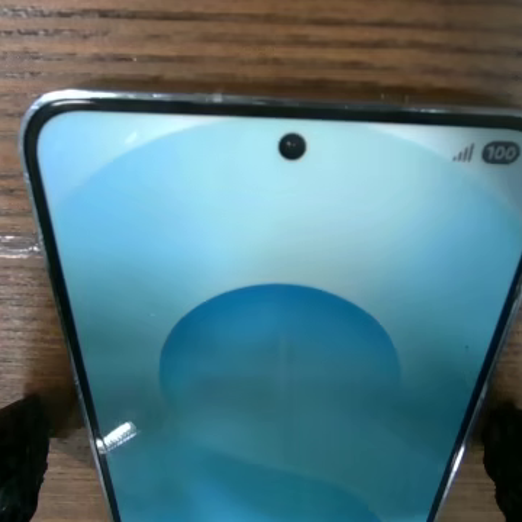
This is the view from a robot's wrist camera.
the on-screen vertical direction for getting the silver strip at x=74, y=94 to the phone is down
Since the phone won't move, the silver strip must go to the right in the image to meet it.
